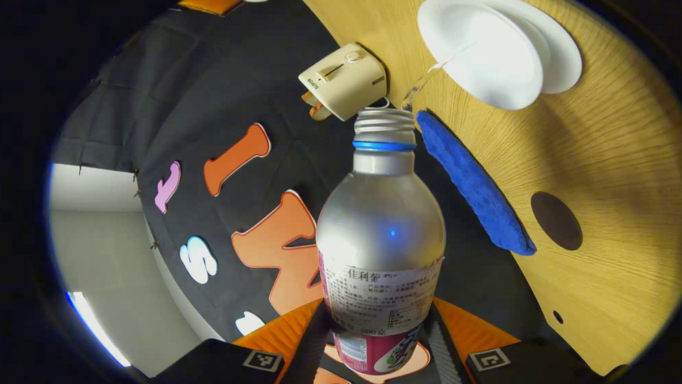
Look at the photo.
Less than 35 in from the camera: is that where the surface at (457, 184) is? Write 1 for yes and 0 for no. 1
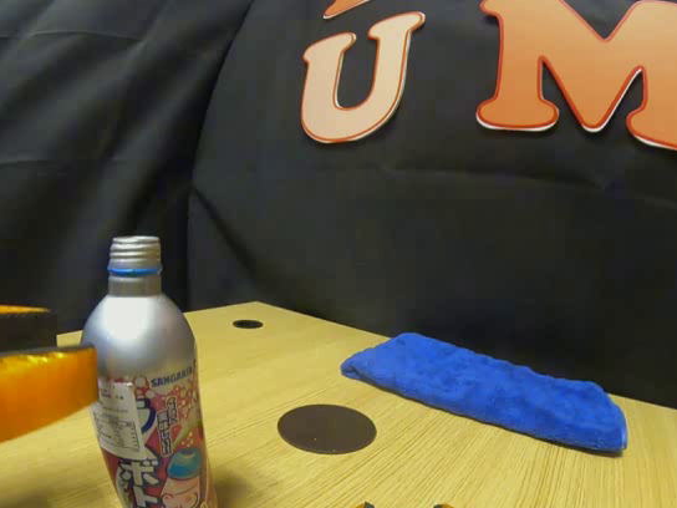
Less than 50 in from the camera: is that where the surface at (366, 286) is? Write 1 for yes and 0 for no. 1
